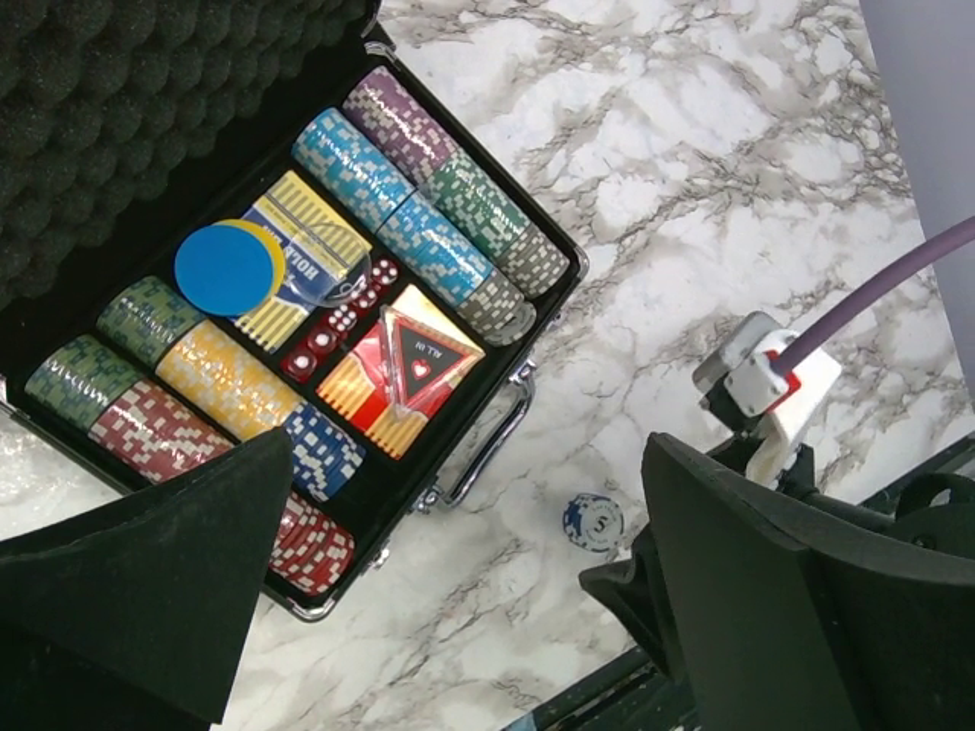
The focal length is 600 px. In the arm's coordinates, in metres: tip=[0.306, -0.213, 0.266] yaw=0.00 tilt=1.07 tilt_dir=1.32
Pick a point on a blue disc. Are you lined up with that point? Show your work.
Blue disc: at (224, 267)
Spot straight below the gripper: (330, 452)
Error right in the picture ≈ -0.059 m
Error up in the picture ≈ 0.100 m
Picture right, in the arm's axes = (cos(yaw), sin(yaw)) = (cos(0.00), sin(0.00)) = (1.000, 0.000)
Picture up, in the arm's axes = (-sin(yaw), cos(yaw)) = (0.000, 1.000)
Move = error right × picture right + error up × picture up = -0.059 × (1.000, 0.000) + 0.100 × (0.000, 1.000) = (-0.059, 0.100) m
Goal = tip + move = (0.306, -0.213) + (-0.059, 0.100) = (0.247, -0.113) m
Length of the move = √((-0.059)² + 0.100²) = 0.116 m
Lined up (within 0.02 m)? 0.116 ≥ 0.02, so no
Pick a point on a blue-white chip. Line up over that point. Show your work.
Blue-white chip: at (590, 518)
Spot straight below the gripper: (330, 452)
Error right in the picture ≈ 0.189 m
Error up in the picture ≈ -0.046 m
Picture right, in the arm's axes = (cos(yaw), sin(yaw)) = (cos(0.00), sin(0.00)) = (1.000, 0.000)
Picture up, in the arm's axes = (-sin(yaw), cos(yaw)) = (0.000, 1.000)
Move = error right × picture right + error up × picture up = 0.189 × (1.000, 0.000) + (-0.046) × (0.000, 1.000) = (0.189, -0.046) m
Goal = tip + move = (0.306, -0.213) + (0.189, -0.046) = (0.495, -0.259) m
Length of the move = √(0.189² + (-0.046)²) = 0.195 m
Lined up to begin with (within 0.02 m)? 0.195 ≥ 0.02, so no
